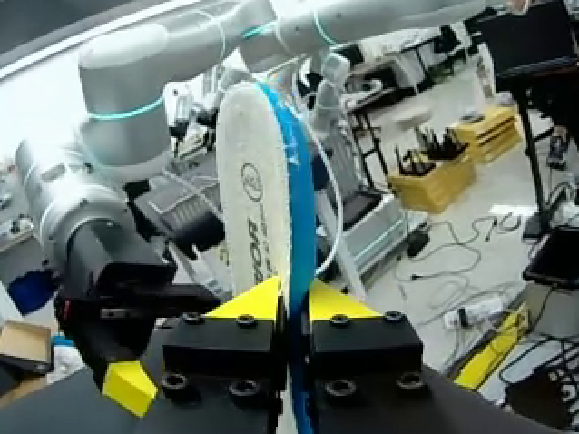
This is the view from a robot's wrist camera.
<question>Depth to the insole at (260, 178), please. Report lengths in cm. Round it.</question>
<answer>12 cm.</answer>
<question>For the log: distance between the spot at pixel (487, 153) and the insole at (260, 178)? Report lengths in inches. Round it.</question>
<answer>107 in.</answer>
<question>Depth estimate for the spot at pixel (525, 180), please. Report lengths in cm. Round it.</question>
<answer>200 cm.</answer>
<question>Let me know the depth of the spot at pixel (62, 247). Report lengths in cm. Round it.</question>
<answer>29 cm.</answer>
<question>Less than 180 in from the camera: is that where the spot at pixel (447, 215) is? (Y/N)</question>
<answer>Y.</answer>
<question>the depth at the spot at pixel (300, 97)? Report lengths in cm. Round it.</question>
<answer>202 cm.</answer>
